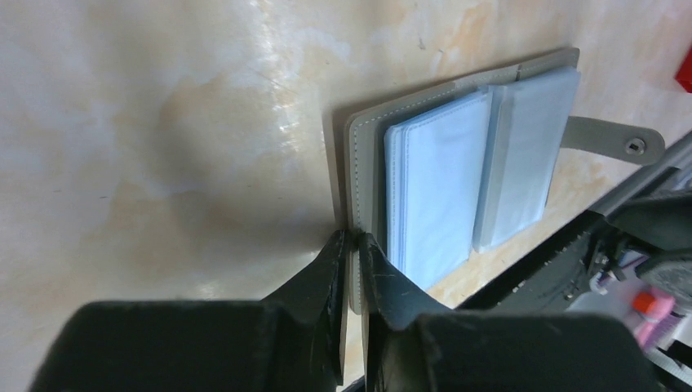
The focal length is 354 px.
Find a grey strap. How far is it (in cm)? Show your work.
Location: (612, 139)
Edge pixels: (610, 157), (618, 123)
Size in the image = sqrt((618 - 610)^2 + (157 - 123)^2) = 35 px
Actual size ≈ 1.9 cm
Distance = focal length * actual size / size in the image = 354 * 1.9 / 35 = 19.2 cm
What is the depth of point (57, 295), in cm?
9.6
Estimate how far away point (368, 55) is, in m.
0.123
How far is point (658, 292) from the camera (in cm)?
65.4
